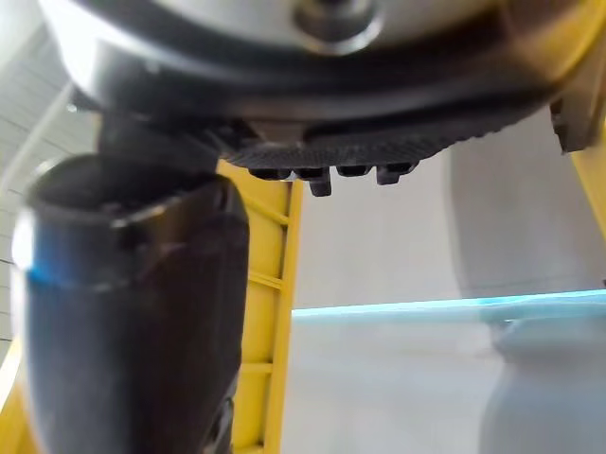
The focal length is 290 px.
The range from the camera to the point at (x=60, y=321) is 0.038m.
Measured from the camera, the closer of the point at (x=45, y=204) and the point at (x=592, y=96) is the point at (x=45, y=204).
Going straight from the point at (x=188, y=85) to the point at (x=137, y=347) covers 0.038m.
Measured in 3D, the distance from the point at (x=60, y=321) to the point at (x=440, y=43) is 0.064m.
